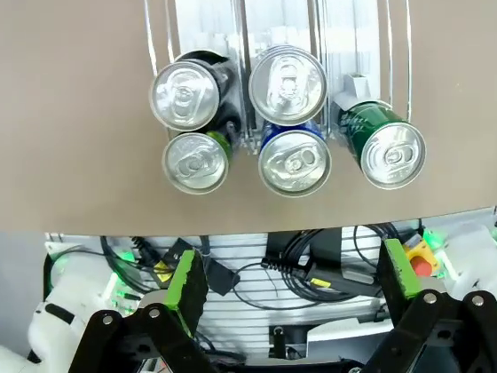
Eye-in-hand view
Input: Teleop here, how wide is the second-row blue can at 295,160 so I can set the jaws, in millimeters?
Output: Around 51 mm, I'd say.
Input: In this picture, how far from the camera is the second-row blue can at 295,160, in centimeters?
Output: It's about 22.5 cm away.
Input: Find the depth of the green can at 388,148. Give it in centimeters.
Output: Estimated at 22.0 cm.
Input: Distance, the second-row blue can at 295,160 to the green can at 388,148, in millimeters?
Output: Just about 68 mm.
